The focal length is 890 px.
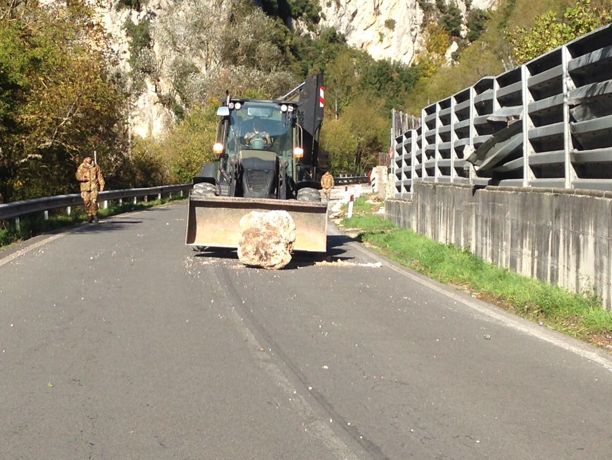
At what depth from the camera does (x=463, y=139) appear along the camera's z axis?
55.9 ft

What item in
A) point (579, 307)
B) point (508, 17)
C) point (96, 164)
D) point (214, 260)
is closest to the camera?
point (579, 307)

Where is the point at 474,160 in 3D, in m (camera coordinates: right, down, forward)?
(2.70, -1.12, 14.45)

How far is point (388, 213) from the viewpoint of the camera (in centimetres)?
2355

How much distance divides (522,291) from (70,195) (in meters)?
17.1

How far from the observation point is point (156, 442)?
5.32 m

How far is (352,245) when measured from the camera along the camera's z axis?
719 inches

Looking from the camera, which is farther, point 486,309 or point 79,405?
point 486,309

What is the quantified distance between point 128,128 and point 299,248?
2689 cm

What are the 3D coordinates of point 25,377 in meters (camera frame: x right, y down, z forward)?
(-2.16, 1.14, 6.75)

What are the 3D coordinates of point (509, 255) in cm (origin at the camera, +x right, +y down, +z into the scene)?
(284, 36, 1260)

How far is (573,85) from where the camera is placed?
11.3 meters

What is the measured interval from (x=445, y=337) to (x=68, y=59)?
2185 cm

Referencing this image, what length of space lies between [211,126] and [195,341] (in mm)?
44615

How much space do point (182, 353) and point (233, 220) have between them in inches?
276

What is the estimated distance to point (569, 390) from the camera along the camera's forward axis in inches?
270

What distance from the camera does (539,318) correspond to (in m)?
10.0

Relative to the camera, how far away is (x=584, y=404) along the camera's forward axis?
648 centimetres

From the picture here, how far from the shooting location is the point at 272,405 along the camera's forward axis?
6169 millimetres

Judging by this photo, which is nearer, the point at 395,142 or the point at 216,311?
the point at 216,311

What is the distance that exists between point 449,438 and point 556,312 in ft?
15.2

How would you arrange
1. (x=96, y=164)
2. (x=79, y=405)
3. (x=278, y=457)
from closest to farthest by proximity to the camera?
(x=278, y=457) → (x=79, y=405) → (x=96, y=164)

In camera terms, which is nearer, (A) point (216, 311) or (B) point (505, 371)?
(B) point (505, 371)
